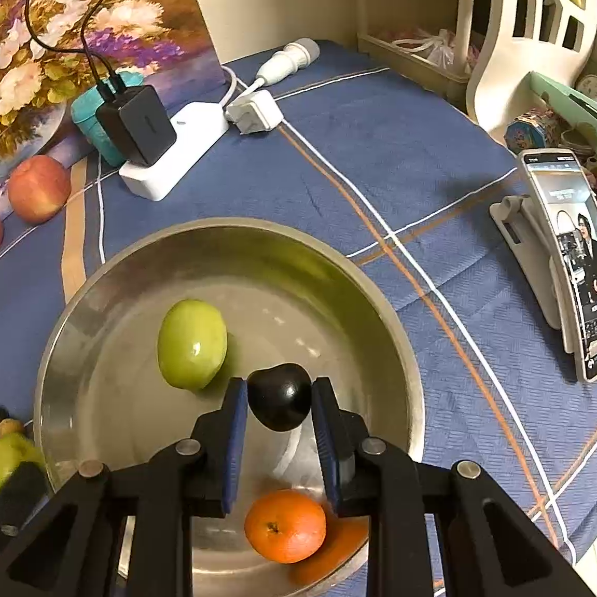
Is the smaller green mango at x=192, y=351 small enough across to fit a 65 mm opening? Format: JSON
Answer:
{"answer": true}
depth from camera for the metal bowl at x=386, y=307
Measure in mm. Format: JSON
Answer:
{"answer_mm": 155}
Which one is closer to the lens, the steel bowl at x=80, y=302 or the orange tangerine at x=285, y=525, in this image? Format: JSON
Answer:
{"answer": "orange tangerine"}
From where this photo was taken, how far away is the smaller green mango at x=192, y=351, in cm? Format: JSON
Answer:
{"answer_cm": 16.0}
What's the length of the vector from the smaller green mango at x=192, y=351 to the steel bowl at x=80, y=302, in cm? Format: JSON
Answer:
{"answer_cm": 10.1}
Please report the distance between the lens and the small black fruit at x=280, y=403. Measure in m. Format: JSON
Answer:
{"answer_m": 0.119}
